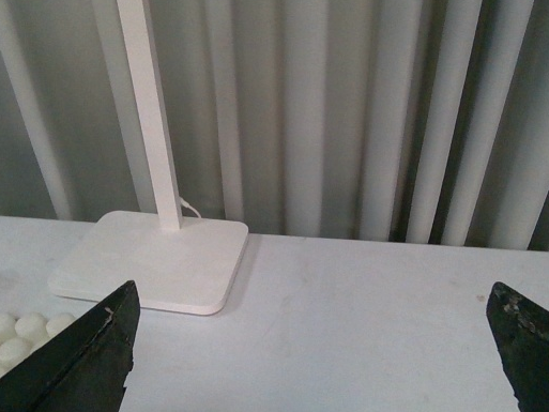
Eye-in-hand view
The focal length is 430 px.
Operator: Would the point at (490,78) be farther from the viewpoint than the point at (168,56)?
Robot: no
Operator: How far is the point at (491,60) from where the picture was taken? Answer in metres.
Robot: approx. 0.449 m
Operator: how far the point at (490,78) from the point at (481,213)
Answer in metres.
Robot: approx. 0.205 m
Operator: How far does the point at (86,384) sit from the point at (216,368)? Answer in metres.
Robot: approx. 0.353 m
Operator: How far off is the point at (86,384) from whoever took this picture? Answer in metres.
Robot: approx. 0.076 m
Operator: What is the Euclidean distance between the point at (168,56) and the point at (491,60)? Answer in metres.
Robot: approx. 0.384 m
